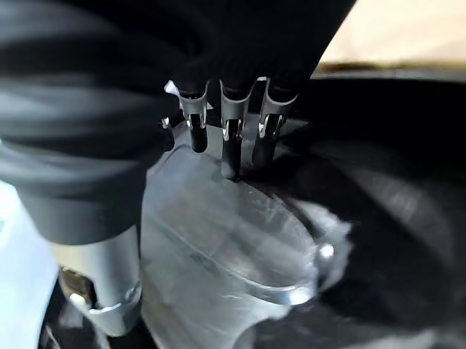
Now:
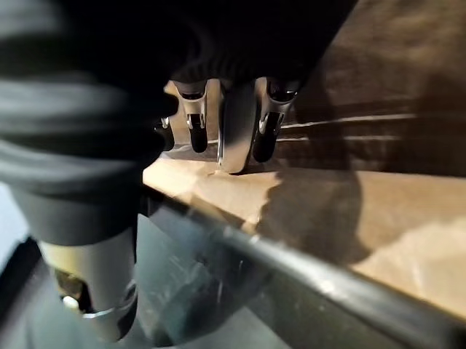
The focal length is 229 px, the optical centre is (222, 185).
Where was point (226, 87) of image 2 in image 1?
on the gripper
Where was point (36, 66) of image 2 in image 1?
on the gripper
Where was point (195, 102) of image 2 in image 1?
on the gripper
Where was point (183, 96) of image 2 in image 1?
on the gripper
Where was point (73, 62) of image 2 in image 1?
on the gripper
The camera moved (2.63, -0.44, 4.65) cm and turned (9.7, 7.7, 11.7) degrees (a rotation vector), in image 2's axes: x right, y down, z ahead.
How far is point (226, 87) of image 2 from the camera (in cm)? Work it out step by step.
Same point in image 1: it moves with the camera, so can't triangulate
Estimated depth ~ 12.4 cm
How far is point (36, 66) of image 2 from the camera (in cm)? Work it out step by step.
Same point in image 1: it moves with the camera, so can't triangulate
Estimated depth ~ 4.0 cm
